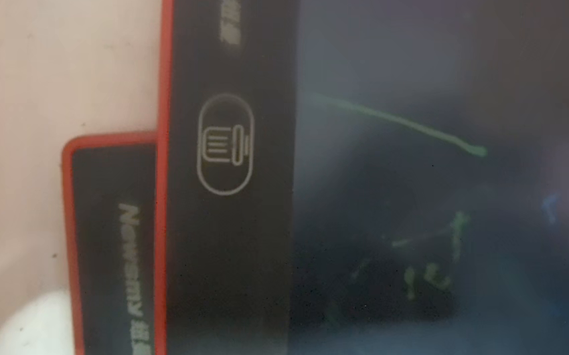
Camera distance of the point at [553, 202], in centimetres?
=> From the viewpoint of this photo, the point at [553, 202] is 12.0 cm away.
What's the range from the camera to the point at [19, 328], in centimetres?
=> Relative to the camera, the point at [19, 328] sits at a depth of 12.2 cm.
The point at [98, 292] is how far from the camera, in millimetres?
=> Seen from the camera, the point at [98, 292] lies at a depth of 118 mm.
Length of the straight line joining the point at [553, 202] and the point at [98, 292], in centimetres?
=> As the crow flies, the point at [553, 202] to the point at [98, 292] is 12.1 cm.
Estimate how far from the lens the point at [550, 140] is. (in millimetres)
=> From the viewpoint of this photo, the point at [550, 140] is 116 mm away.
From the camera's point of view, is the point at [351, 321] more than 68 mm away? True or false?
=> True.
